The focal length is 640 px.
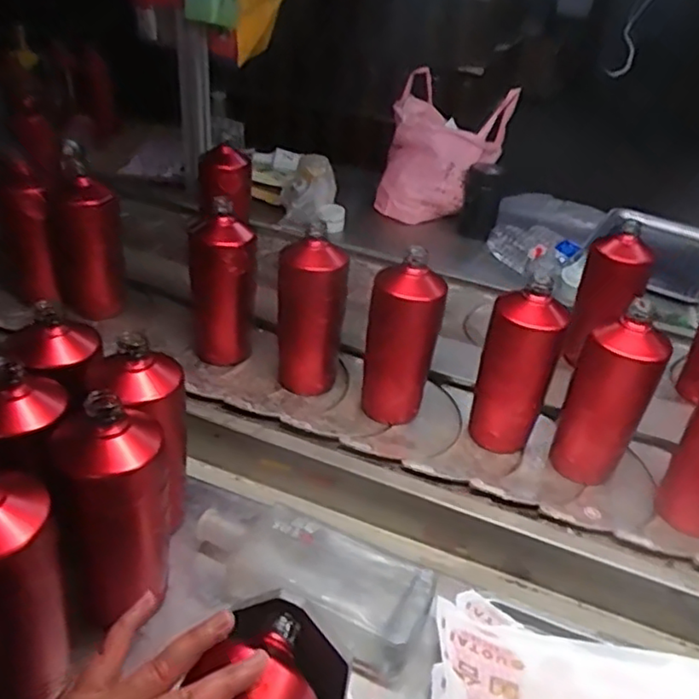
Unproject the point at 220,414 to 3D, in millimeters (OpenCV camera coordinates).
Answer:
(-150, 76, 746)

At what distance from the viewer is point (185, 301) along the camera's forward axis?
0.90m

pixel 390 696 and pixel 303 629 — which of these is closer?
pixel 303 629

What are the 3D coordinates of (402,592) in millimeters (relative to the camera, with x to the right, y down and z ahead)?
(47, 215, 567)

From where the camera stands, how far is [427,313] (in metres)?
0.71

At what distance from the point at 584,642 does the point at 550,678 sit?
54 millimetres

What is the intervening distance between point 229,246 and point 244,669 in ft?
1.65

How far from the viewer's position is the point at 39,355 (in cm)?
56.9

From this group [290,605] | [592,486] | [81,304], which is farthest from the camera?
[81,304]

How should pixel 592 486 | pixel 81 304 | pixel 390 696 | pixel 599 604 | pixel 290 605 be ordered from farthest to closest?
pixel 81 304, pixel 592 486, pixel 599 604, pixel 390 696, pixel 290 605

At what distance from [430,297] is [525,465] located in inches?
9.18

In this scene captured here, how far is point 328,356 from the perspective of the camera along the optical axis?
0.83 metres

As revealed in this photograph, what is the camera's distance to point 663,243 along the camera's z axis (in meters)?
1.42

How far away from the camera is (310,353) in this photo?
2.605 ft

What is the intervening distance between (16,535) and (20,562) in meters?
0.02

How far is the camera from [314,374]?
2.655 feet

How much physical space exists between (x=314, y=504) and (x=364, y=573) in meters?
0.17

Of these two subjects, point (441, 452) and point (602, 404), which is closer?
point (602, 404)

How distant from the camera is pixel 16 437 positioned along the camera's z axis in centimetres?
47.7

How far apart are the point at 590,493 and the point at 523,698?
0.859ft

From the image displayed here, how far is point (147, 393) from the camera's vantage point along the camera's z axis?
0.53 meters

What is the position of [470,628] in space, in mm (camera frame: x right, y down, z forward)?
(107, 249, 571)
